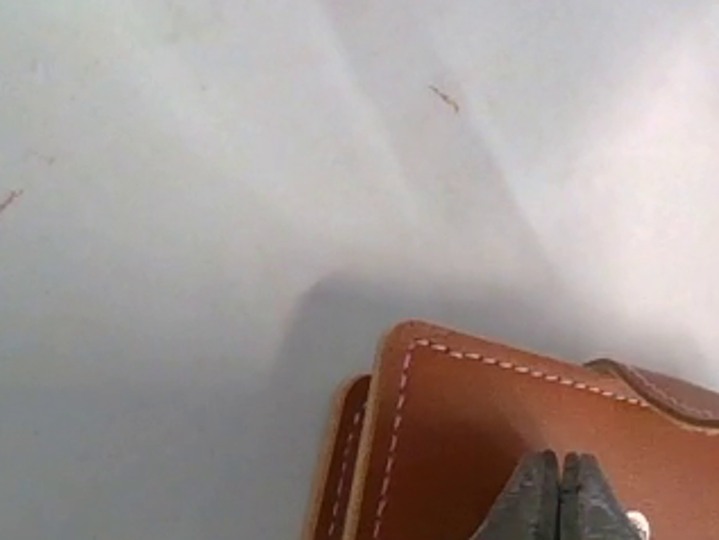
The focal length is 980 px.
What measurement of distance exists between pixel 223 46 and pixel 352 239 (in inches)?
1.29

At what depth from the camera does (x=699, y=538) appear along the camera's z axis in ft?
0.497

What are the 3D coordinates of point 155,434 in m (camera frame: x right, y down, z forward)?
(-0.026, 0.022, 0.136)

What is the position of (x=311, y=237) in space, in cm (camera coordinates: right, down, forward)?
(-0.6, -0.5, 15.1)

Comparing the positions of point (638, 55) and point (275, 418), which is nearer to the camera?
point (275, 418)

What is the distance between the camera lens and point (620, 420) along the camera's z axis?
0.150 meters

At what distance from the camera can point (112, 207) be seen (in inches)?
5.35

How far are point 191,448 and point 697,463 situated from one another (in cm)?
7.9

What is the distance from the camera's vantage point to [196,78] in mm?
143

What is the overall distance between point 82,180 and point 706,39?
0.136 m

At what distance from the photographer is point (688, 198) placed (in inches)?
7.86

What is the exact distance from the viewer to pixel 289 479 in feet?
0.479

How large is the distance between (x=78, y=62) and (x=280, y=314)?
0.042 m

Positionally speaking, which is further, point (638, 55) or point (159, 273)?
point (638, 55)

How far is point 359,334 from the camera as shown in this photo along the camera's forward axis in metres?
0.154

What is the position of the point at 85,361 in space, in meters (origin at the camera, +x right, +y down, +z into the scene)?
(-0.034, 0.012, 0.132)

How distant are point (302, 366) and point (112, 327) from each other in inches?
1.09

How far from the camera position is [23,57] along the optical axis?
132 mm

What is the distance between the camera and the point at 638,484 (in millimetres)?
149

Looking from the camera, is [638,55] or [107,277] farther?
[638,55]

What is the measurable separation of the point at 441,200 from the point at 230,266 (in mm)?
39
